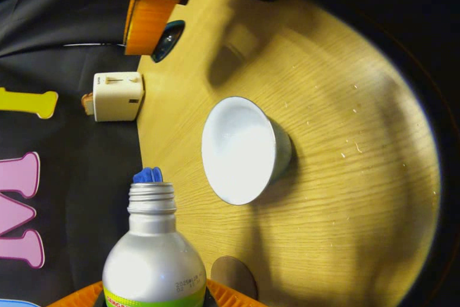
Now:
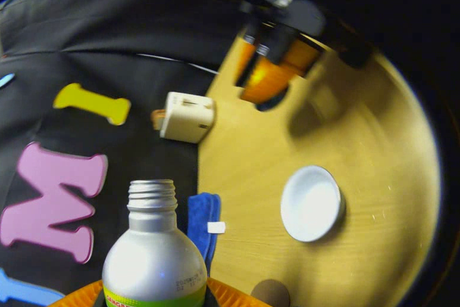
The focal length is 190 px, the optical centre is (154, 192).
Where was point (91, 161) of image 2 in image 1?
[24, 162]
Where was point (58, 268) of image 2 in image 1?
[19, 278]
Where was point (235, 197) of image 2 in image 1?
[172, 165]
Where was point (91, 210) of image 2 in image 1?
[32, 212]
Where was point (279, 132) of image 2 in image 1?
[199, 84]
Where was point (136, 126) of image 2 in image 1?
[66, 115]
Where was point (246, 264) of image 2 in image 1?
[198, 241]
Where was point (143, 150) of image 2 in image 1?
[76, 139]
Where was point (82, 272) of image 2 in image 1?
[42, 277]
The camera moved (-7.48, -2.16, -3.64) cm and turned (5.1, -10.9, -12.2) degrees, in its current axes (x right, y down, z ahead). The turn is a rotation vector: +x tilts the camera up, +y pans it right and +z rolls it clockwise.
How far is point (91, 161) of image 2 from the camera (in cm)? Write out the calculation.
Match in image 1: (24, 162)
Lens distortion: too large to triangulate
Depth by eye ~ 60.0 cm
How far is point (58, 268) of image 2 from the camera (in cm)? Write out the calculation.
Match in image 1: (19, 278)
Lens distortion: too large to triangulate
Depth by eye ~ 47.0 cm
